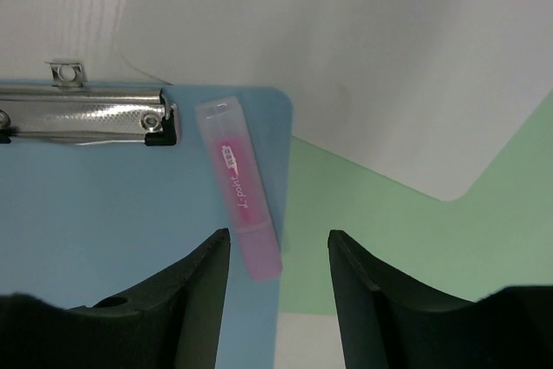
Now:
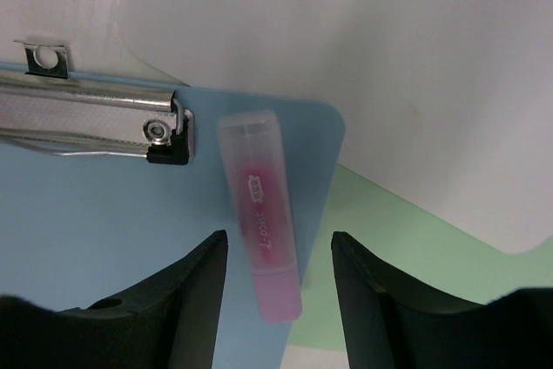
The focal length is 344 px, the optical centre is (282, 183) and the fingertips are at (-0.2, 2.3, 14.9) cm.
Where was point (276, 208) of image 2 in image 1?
[248, 173]
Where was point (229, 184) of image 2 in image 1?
[209, 157]
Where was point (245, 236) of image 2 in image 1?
[225, 199]
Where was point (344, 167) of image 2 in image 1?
[297, 137]
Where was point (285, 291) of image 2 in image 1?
[265, 248]
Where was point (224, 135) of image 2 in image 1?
[201, 117]
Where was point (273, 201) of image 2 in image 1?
[245, 166]
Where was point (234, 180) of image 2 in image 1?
[212, 152]
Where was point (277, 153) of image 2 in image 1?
[242, 127]
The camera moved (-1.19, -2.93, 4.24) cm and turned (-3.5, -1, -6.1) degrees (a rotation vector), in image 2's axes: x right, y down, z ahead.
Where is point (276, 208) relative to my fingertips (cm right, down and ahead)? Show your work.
In image 1: (248, 173)
Lens distortion: small
Without the rotation = (248, 173) rotated by (3.5, 1, 6.1) degrees = (256, 149)
Disparity in y = 149 − 208 = -59 px
Pixels from centre = 149 − 183 = -34 px
Depth = (focal length × move down − pixels from centre × move ahead) / disparity = (344 × (-2.93) − (-34) × 4.24) / (-59) = (-1007.92 − (-144.16)) / (-59) = -863.76 / (-59) = 14.6 cm
Right of the camera = (x − centre x) × depth / focal length = (276 − 282) × 14.6 / 344 = -0.3 cm
Down from the camera = (y − centre y) × depth / focal length = (208 − 183) × 14.6 / 344 = 1.1 cm
Offset = (right, down, depth) − fingertips = (-0.3, 1.1, 14.6) − (-0.2, 2.3, 14.9) = (-0.1, -1.2, -0.3) cm
Between the fingers? maybe
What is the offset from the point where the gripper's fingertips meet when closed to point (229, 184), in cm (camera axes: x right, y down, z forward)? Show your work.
In image 1: (209, 157)
Lens distortion: small
Without the rotation = (209, 157) rotated by (3.5, 1, 6.1) degrees = (219, 129)
Disparity in y = 129 − 184 = -55 px
Pixels from centre = 129 − 183 = -54 px
Depth = (focal length × move down − pixels from centre × move ahead) / disparity = (344 × (-2.93) − (-54) × 4.24) / (-55) = (-1007.92 − (-228.96)) / (-55) = -778.96 / (-55) = 14.2 cm
Right of the camera = (x − centre x) × depth / focal length = (229 − 282) × 14.2 / 344 = -2.2 cm
Down from the camera = (y − centre y) × depth / focal length = (184 − 183) × 14.2 / 344 = 0.0 cm
Offset = (right, down, depth) − fingertips = (-2.2, 0.0, 14.2) − (-0.2, 2.3, 14.9) = (-2.0, -2.3, -0.7) cm
Between the fingers? no
